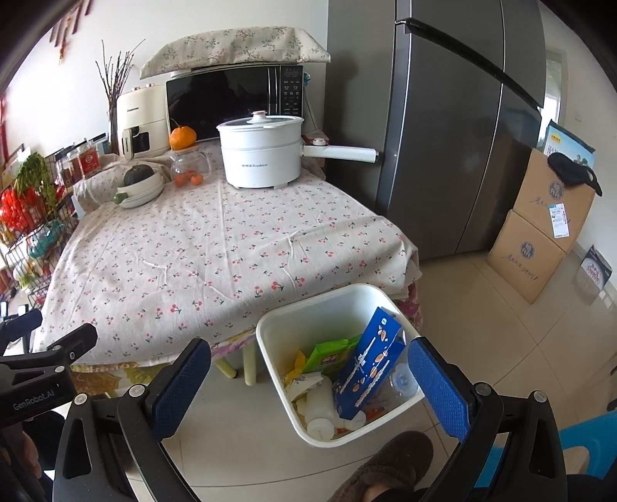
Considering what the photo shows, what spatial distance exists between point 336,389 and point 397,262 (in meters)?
0.26

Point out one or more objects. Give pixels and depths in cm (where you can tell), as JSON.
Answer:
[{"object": "blue carton", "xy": [368, 365], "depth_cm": 33.9}, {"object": "white trash bin", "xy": [287, 380]}, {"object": "green packet", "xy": [332, 353], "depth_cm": 38.6}, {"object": "white bottle", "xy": [320, 411], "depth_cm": 32.5}]

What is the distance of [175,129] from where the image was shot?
520 mm

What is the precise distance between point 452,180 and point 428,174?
0.396 ft

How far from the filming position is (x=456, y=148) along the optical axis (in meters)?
0.54

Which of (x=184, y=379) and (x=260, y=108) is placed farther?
(x=260, y=108)

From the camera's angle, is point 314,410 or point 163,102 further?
point 163,102

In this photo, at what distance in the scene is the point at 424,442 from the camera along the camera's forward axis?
369mm

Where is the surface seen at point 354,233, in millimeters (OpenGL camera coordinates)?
(85, 72, -441)

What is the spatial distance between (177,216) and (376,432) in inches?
27.12

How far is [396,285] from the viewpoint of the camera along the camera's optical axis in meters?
0.44

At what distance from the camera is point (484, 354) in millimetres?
569

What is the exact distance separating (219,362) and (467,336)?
0.72 metres

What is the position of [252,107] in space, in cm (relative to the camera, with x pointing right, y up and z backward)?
(-18.5, 52.9, -61.7)

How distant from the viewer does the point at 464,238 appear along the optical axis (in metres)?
0.83

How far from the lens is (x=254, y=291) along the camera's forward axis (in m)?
0.33

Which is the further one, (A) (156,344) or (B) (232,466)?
(B) (232,466)

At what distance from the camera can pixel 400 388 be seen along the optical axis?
0.32m
